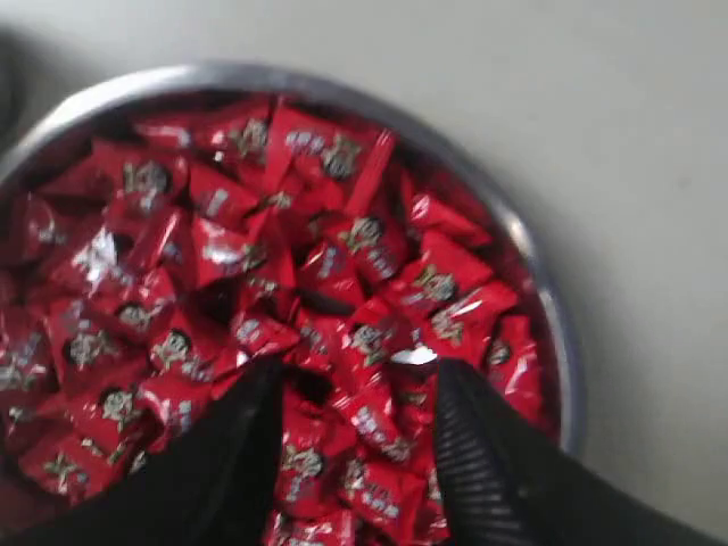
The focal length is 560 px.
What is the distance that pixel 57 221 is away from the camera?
208 millimetres

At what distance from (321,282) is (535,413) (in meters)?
0.09

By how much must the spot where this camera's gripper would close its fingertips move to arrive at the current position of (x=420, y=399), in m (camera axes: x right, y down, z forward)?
(0.022, 0.024, 0.088)

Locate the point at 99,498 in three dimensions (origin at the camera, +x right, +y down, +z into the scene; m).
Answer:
(-0.031, 0.030, 0.068)

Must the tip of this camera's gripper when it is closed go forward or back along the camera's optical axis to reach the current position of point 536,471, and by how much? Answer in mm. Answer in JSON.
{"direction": "back", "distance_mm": 44}

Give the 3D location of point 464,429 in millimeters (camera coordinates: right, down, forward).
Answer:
(17, 30, 94)

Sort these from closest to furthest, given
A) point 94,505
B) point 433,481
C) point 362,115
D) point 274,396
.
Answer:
point 94,505 < point 274,396 < point 362,115 < point 433,481

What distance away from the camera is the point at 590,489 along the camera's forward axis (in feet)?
0.24

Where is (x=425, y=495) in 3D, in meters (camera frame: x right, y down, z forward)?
(0.023, 0.089, 0.204)

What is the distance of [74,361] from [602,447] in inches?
8.01

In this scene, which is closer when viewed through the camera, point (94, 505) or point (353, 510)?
point (94, 505)

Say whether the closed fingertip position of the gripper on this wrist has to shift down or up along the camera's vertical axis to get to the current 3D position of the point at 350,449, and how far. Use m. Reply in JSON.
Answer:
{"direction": "down", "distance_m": 0.040}

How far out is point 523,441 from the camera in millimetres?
84

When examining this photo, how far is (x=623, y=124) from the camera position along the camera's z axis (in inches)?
8.23

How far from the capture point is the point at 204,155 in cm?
19.9

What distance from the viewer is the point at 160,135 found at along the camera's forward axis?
0.643 ft

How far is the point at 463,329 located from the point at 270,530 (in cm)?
10.2

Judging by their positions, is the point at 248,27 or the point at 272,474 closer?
the point at 272,474

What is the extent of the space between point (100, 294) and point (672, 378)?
218mm

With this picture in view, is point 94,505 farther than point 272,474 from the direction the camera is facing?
No

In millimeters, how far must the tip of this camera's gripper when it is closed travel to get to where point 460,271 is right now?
90

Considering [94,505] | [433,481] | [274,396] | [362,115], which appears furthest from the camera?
[433,481]

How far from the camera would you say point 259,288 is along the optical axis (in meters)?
0.21

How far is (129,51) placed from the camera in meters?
0.22

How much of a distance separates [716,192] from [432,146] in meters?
0.11

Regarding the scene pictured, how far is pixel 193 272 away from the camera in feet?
0.66

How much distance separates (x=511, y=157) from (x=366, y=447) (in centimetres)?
12.1
